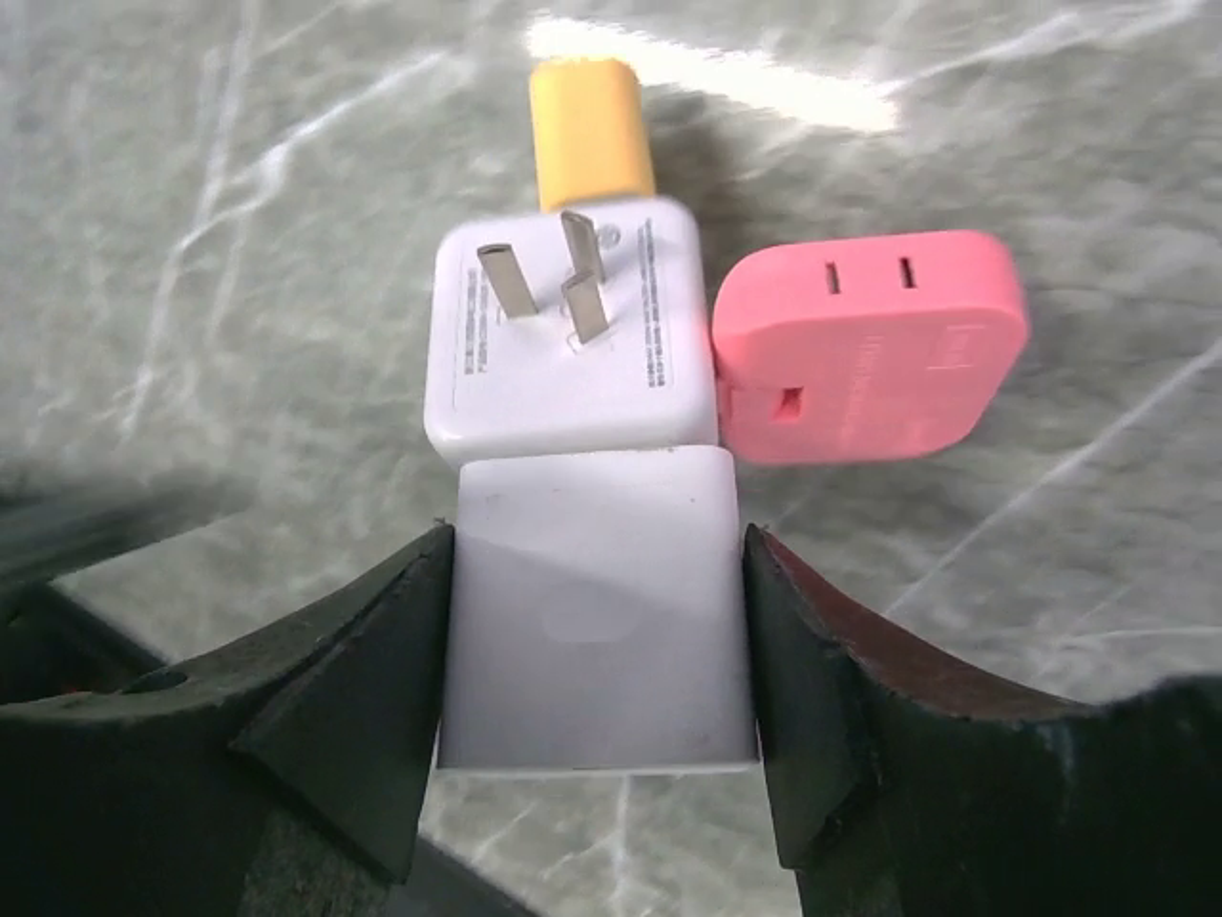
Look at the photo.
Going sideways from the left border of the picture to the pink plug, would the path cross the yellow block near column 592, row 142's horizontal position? yes
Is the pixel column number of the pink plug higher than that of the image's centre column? yes
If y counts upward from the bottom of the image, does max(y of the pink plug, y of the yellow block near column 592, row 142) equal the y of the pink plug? no
